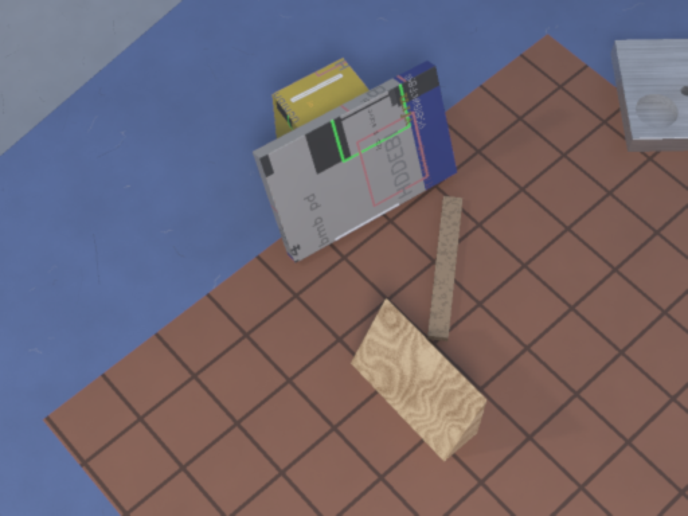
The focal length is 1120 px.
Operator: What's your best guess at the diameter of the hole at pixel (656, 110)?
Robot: About 2.7 centimeters
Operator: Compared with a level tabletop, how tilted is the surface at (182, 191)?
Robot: About 0°
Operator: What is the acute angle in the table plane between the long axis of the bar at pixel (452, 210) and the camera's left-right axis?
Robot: About 82°
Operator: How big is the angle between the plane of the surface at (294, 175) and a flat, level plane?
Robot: About 66°
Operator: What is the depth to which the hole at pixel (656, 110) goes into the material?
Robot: About 0.8 centimeters
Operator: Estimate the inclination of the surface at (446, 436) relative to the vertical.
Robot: About 27°
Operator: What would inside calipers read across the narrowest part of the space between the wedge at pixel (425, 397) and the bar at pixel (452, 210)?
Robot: About 1.8 centimeters
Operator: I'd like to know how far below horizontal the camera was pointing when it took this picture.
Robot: About 61°
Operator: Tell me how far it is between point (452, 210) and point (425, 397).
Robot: About 13.3 centimeters
